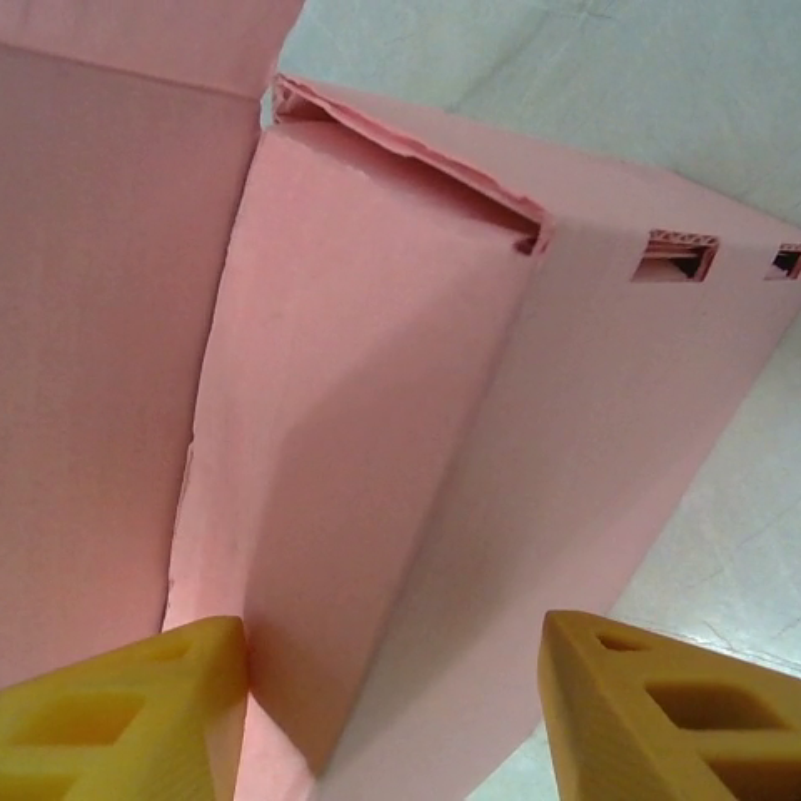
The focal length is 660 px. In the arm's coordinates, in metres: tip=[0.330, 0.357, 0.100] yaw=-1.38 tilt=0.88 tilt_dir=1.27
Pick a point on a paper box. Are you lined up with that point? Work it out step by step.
Paper box: at (484, 342)
Where the gripper would land if lowered straight down: (393, 650)
Offset right in the picture ≈ 0.031 m
Offset up in the picture ≈ 0.043 m
Picture right, in the arm's axes = (cos(yaw), sin(yaw)) = (cos(-1.38), sin(-1.38)) = (0.190, -0.982)
Picture up, in the arm's axes = (-sin(yaw), cos(yaw)) = (0.982, 0.190)
Move = offset right · picture right + offset up · picture up = 0.031 · (0.190, -0.982) + 0.043 · (0.982, 0.190) = (0.048, -0.022) m
New position = tip + move = (0.330, 0.357) + (0.048, -0.022) = (0.378, 0.335) m
Length of the move = √(0.048² + (-0.022)²) = 0.053 m
Lined up (within 0.02 m)? 0.053 ≥ 0.02, so no
